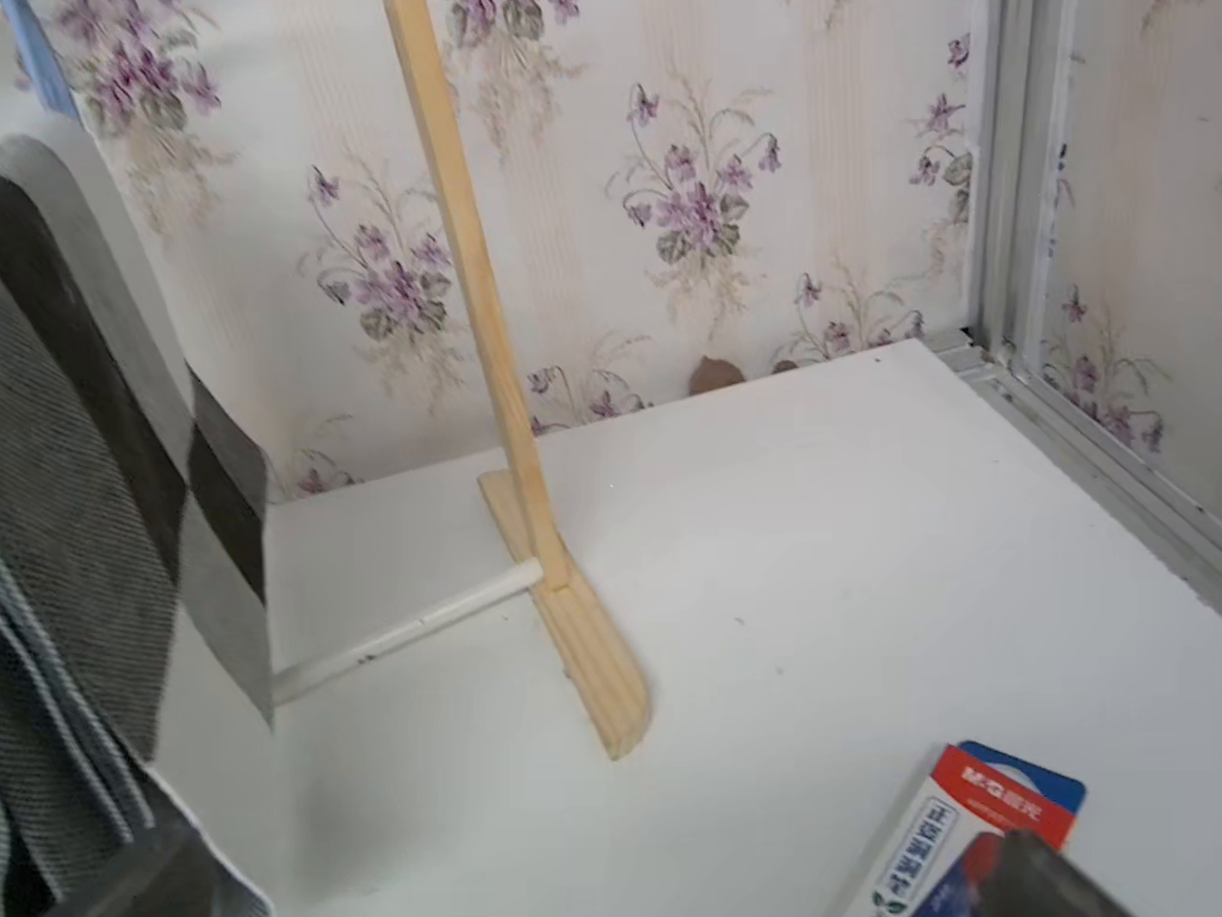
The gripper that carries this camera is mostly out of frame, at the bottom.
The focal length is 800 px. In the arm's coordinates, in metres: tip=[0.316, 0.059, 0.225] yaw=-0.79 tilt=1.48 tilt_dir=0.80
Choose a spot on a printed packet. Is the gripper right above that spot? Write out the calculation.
Printed packet: pixel (951, 880)
Going straight down, the gripper lands: below the picture
Offset right in the picture: about 0.092 m
Offset up in the picture: about 0.109 m
Picture right, in the arm's axes = (cos(yaw), sin(yaw)) = (cos(-0.79), sin(-0.79)) = (0.704, -0.710)
Picture up, in the arm's axes = (-sin(yaw), cos(yaw)) = (0.710, 0.704)
Move = offset right * picture right + offset up * picture up = 0.092 * (0.704, -0.710) + 0.109 * (0.710, 0.704) = (0.142, 0.011) m
Goal = tip + move = (0.316, 0.059) + (0.142, 0.011) = (0.458, 0.070) m
Length of the move = sqrt(0.142^2 + 0.011^2) = 0.142 m
Lined up (within 0.02 m)? 0.142 >= 0.02, so no
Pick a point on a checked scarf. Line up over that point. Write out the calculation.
Checked scarf: pixel (39, 444)
Going straight down, the gripper lands: below the picture
Offset right in the picture: about -0.153 m
Offset up in the picture: about 0.131 m
Picture right, in the arm's axes = (cos(yaw), sin(yaw)) = (cos(-0.79), sin(-0.79)) = (0.704, -0.710)
Picture up, in the arm's axes = (-sin(yaw), cos(yaw)) = (0.710, 0.704)
Move = offset right * picture right + offset up * picture up = -0.153 * (0.704, -0.710) + 0.131 * (0.710, 0.704) = (-0.015, 0.201) m
Goal = tip + move = (0.316, 0.059) + (-0.015, 0.201) = (0.301, 0.260) m
Length of the move = sqrt((-0.015)^2 + 0.201^2) = 0.202 m
Lined up before moving (within 0.02 m)? 0.202 >= 0.02, so no
